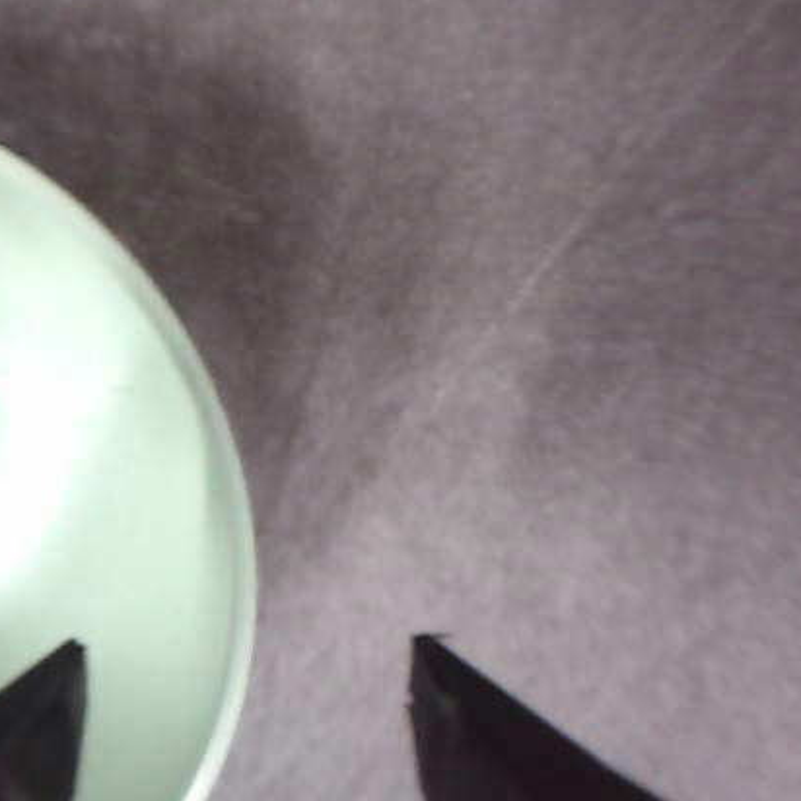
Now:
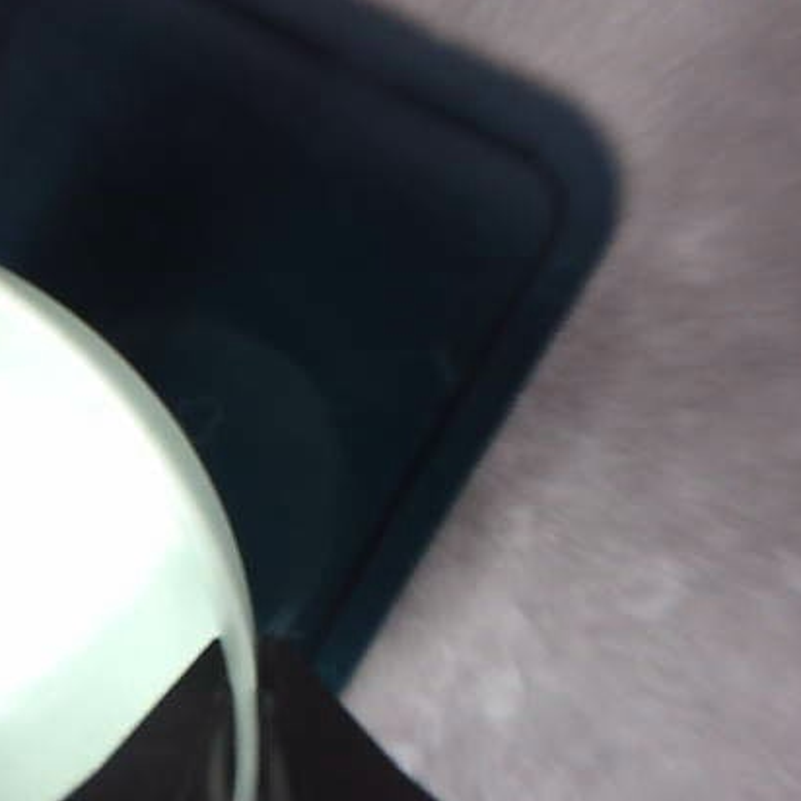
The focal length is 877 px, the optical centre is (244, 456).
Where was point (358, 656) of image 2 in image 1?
out of view
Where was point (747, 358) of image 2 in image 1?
out of view
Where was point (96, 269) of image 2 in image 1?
out of view
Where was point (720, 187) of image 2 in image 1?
out of view
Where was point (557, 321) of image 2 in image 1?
out of view
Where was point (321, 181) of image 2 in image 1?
out of view
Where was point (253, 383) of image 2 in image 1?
out of view
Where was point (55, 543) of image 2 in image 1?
out of view
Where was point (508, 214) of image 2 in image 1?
out of view
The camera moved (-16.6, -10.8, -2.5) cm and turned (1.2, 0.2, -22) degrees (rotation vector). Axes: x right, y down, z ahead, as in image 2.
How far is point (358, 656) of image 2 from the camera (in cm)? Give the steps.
In image 1: out of view, so can't triangulate
Estimated depth ≈ 21.0 cm
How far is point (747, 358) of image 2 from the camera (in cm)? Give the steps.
In image 1: out of view, so can't triangulate
Estimated depth ≈ 19.6 cm
